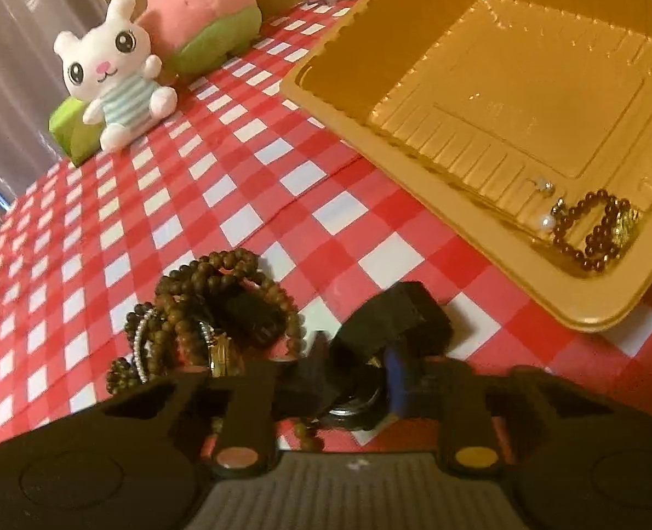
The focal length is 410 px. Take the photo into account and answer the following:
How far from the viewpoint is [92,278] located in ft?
1.020

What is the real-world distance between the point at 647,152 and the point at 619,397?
0.126 m

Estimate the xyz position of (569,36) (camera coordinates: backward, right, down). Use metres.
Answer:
(-0.205, 0.160, -0.151)

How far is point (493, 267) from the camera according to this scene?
0.605 feet

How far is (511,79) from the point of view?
0.227 meters

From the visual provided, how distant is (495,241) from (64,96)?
4.940 ft

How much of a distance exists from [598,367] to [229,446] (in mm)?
145

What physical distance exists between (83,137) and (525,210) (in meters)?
0.535

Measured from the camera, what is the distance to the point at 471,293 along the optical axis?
18.1 cm

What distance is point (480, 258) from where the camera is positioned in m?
0.190

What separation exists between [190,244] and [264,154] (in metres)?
0.094

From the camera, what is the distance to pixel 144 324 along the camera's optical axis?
0.749 ft

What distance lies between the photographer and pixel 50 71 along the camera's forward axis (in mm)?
1052

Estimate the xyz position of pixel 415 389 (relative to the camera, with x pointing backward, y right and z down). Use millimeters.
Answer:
(-93, 21, 30)

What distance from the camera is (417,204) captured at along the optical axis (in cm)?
22.7

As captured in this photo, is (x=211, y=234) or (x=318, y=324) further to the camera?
(x=211, y=234)

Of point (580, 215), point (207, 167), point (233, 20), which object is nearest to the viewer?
point (580, 215)

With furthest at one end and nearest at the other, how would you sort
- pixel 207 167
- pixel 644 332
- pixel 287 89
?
pixel 207 167 > pixel 287 89 > pixel 644 332

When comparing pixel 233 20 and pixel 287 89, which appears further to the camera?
pixel 233 20

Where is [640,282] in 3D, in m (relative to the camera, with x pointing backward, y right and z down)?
(-0.098, 0.095, 0.007)

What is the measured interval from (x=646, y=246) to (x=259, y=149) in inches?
11.44

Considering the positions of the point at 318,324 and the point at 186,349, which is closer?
the point at 186,349

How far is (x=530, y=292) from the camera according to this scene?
121mm
